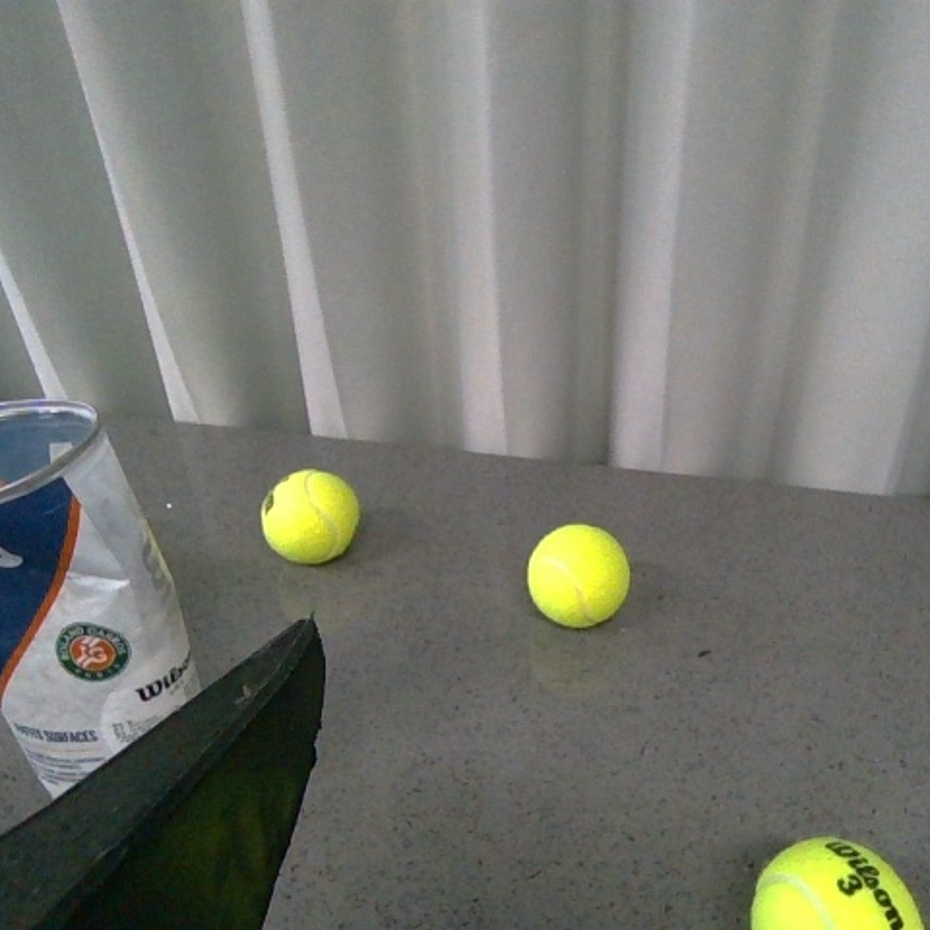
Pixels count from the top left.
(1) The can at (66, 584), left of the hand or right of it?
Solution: Confirmed: left.
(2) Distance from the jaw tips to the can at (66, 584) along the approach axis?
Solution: 15.4 centimetres forward.
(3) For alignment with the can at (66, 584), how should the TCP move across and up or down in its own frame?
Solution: The gripper should go 20.0 centimetres left and 11.2 centimetres down.
